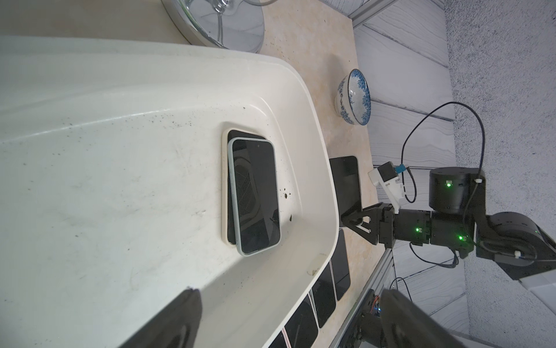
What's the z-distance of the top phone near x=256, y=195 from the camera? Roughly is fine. 27 cm
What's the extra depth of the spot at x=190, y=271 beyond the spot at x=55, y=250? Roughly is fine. 7 cm
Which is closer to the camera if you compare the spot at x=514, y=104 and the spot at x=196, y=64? The spot at x=196, y=64
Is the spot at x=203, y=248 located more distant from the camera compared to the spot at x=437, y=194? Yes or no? No
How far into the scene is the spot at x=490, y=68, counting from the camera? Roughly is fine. 48 cm
